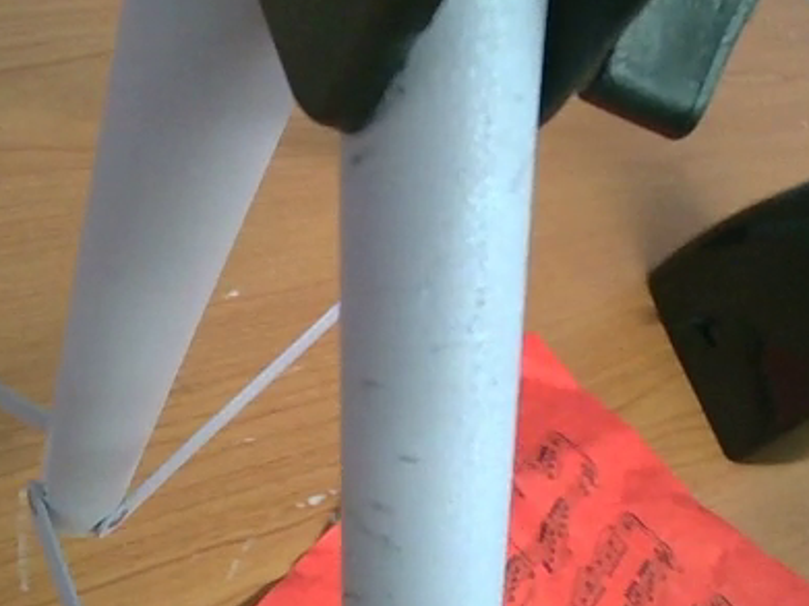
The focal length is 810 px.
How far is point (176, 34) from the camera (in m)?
0.084
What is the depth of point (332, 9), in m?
0.057
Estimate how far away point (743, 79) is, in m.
0.540
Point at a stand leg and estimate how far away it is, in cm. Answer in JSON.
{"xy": [437, 174], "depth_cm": 5.7}
